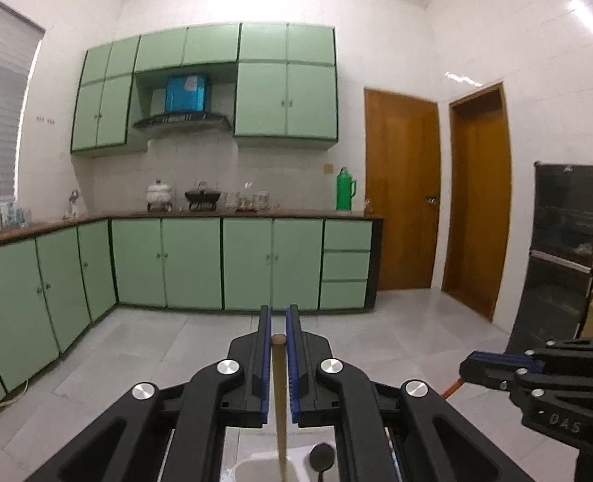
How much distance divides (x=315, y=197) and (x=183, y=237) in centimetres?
120.9

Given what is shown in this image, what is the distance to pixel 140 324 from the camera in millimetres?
1692

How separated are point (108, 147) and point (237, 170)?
1177 mm

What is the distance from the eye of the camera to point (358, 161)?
244.9 centimetres

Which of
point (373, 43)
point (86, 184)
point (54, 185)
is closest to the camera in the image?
point (54, 185)

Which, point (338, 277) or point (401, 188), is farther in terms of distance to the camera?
point (401, 188)

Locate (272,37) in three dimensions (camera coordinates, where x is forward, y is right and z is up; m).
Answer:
(1.744, -0.164, 1.617)

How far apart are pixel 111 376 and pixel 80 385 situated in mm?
196

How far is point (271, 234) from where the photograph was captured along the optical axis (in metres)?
1.932

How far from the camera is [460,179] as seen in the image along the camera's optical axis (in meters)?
2.426

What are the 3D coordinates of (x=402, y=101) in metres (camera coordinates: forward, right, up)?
(2.386, 1.096, 1.407)

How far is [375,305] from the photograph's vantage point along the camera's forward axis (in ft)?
7.588

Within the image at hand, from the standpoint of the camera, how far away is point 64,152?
1.634m

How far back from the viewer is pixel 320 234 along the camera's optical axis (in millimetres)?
1965

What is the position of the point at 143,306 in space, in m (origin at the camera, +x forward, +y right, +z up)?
(1.966, -1.257, -0.541)

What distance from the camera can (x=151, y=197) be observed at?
197.2 cm

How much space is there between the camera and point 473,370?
136 mm

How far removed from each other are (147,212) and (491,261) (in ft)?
9.774

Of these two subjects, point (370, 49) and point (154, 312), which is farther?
point (370, 49)

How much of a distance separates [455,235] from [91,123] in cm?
360.7

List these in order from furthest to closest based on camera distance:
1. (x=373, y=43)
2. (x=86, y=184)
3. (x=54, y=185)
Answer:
(x=373, y=43) → (x=86, y=184) → (x=54, y=185)

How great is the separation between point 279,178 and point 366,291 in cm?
121.6

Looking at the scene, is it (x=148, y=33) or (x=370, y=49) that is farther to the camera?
(x=370, y=49)
